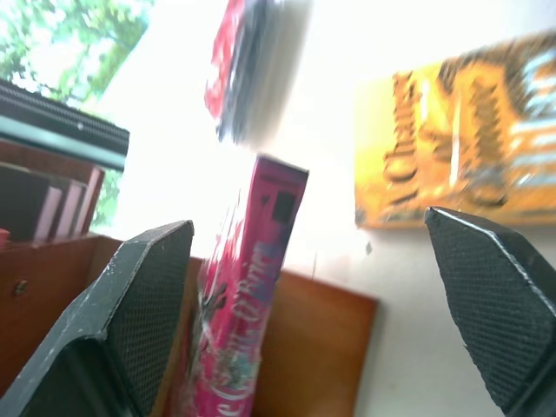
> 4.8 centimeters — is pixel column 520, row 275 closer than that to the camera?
No
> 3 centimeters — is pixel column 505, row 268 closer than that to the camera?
No
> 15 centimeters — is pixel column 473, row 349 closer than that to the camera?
Yes
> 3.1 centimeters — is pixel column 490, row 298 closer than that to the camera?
No
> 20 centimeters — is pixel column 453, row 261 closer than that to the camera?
Yes
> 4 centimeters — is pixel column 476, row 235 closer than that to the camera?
No
